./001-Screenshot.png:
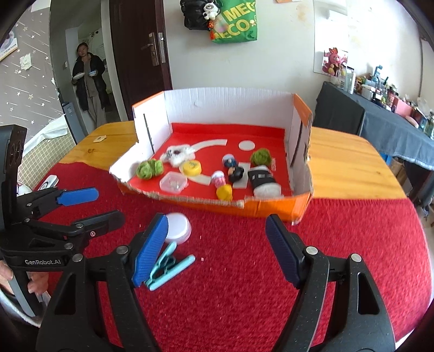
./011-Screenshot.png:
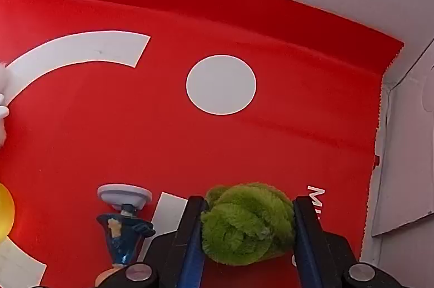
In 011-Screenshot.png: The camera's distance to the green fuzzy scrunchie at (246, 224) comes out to 4 in.
